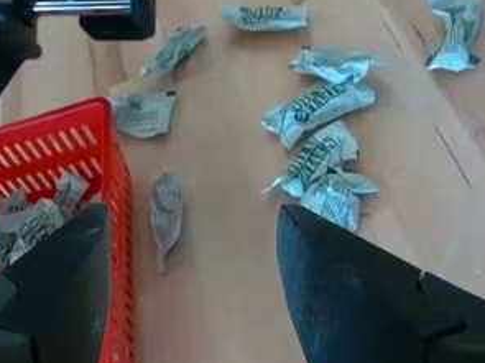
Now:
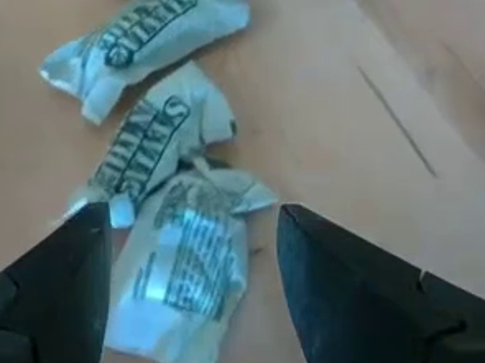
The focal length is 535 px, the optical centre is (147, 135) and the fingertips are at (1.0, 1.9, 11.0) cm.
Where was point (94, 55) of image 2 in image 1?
[289, 114]
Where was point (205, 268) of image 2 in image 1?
[335, 216]
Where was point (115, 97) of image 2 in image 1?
[298, 135]
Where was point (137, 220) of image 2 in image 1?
[304, 192]
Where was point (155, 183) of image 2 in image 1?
[315, 177]
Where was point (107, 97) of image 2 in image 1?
[294, 135]
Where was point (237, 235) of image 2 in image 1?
[353, 203]
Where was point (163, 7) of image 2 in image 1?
[326, 92]
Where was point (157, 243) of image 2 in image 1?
[313, 202]
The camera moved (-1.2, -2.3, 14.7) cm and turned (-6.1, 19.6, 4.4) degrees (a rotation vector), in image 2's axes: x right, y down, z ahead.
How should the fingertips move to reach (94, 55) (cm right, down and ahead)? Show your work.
Same point in image 1: (289, 114)
Lens distortion: small
Without the rotation = (289, 114) rotated by (6.1, -19.6, -4.4) degrees = (99, 54)
Parallax in x = 99 - 94 = 5 px, too small to triangulate
Estimated depth ~ 14.1 cm
Right of the camera = (x - centre x) * depth / focal length = (94 - 147) * 14.1 / 535 = -1.4 cm
Down from the camera = (y - centre y) * depth / focal length = (55 - 135) * 14.1 / 535 = -2.1 cm
From the fingertips = (right, down, depth) - fingertips = (-1.4, -2.1, 14.1) - (1.0, 1.9, 11.0) = (-2.4, -4.0, 3.1) cm
Is that point where the fingertips would close? no
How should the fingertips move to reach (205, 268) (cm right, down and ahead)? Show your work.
Same point in image 1: (335, 216)
Lens distortion: small
Without the rotation = (335, 216) rotated by (6.1, -19.6, -4.4) degrees = (147, 148)
Parallax in y = 148 - 268 = -120 px
Pixels from centre = 148 - 135 = 13 px
Depth = (focal length * move down - pixels from centre * move ahead) / parallax = (535 * (-2.3) - 13 * 14.7) / (-120) = (-1230.5 - 191.1) / (-120) = -1421.6 / (-120) = 11.8 cm
Right of the camera = (x - centre x) * depth / focal length = (205 - 147) * 11.8 / 535 = 1.3 cm
Down from the camera = (y - centre y) * depth / focal length = (268 - 135) * 11.8 / 535 = 2.9 cm
From the fingertips = (right, down, depth) - fingertips = (1.3, 2.9, 11.8) - (1.0, 1.9, 11.0) = (0.3, 1.0, 0.8) cm
Is that point where the fingertips would close? maybe
